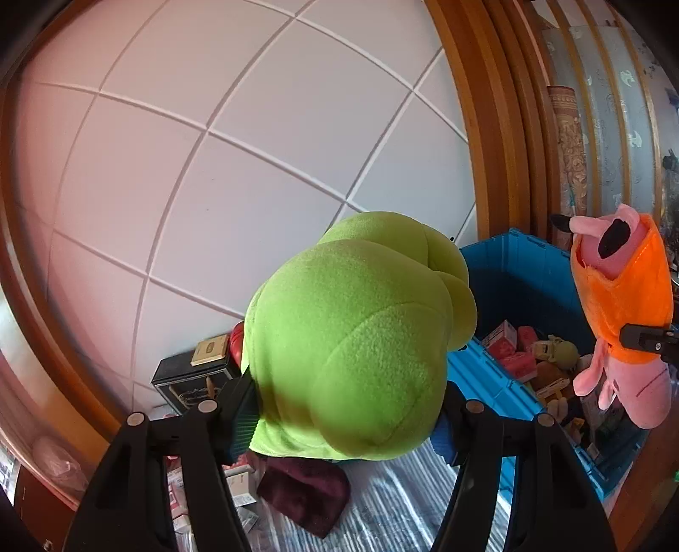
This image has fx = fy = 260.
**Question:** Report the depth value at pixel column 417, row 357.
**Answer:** It's 7.5 cm away.

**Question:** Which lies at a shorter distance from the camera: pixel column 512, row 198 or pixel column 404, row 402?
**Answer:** Pixel column 404, row 402 is nearer the lens.

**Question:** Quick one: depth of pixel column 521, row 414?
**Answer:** That's 21.2 cm.

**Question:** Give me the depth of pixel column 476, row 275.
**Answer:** About 62.2 cm from the camera.

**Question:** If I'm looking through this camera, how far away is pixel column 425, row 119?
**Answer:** Close to 64.9 cm.

